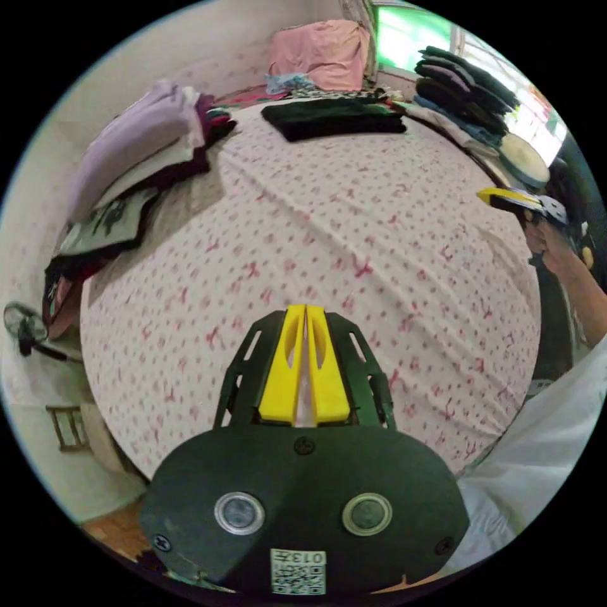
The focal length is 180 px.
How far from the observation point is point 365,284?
199 millimetres

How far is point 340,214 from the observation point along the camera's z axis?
233mm

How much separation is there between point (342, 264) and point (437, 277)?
13.0cm

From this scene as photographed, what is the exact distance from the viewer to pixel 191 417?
7.02 inches

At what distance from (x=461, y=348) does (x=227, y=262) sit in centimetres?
32.8

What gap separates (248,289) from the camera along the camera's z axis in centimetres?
21.2

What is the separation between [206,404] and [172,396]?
0.063 m

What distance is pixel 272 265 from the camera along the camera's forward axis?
217 mm

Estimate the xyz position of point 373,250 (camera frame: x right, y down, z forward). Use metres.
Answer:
(0.086, -0.074, 0.212)

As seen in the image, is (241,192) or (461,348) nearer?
(461,348)

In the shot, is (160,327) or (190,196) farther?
(190,196)

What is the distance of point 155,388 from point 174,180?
0.434 m

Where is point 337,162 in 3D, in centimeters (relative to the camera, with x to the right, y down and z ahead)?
(6.0, -28.2, 27.5)

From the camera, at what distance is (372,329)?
0.186 metres

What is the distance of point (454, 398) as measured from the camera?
156 mm

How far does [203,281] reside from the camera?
0.728ft

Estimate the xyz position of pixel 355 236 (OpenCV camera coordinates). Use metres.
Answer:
(0.065, -0.095, 0.221)

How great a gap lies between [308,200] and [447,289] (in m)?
0.238

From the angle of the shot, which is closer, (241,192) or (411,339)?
(411,339)

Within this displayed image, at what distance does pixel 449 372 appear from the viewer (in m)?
0.165
